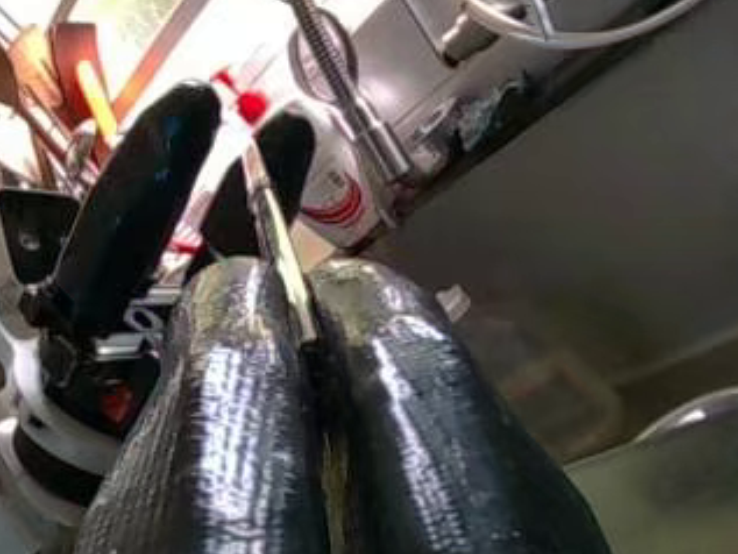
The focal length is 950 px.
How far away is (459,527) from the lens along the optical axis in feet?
0.197

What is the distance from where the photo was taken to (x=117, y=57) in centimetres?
97.9

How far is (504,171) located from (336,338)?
0.635m

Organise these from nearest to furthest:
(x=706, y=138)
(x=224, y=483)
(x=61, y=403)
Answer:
1. (x=224, y=483)
2. (x=61, y=403)
3. (x=706, y=138)

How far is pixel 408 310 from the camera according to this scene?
83mm

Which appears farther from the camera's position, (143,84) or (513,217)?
(143,84)

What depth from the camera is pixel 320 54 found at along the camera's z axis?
0.569 meters

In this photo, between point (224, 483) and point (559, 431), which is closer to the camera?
point (224, 483)

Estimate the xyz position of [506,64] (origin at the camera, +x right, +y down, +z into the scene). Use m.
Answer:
(0.098, -0.155, 0.695)

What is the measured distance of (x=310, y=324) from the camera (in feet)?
0.288

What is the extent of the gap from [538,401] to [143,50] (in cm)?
53.6

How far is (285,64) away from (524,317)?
0.305m

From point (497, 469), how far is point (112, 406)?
0.236 meters

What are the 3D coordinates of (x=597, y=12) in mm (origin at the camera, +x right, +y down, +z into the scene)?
(153, -180, 657)

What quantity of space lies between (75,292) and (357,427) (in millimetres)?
213

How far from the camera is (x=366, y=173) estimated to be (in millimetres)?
785

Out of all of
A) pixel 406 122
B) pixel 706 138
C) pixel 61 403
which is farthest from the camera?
pixel 406 122

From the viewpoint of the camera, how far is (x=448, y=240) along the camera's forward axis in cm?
76.5

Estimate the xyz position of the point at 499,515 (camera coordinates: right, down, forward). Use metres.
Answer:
(0.008, 0.016, 0.061)

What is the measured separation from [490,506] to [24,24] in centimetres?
107.3

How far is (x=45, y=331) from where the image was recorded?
28.6cm

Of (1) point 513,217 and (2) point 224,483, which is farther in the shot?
(1) point 513,217

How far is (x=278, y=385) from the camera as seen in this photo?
69 mm
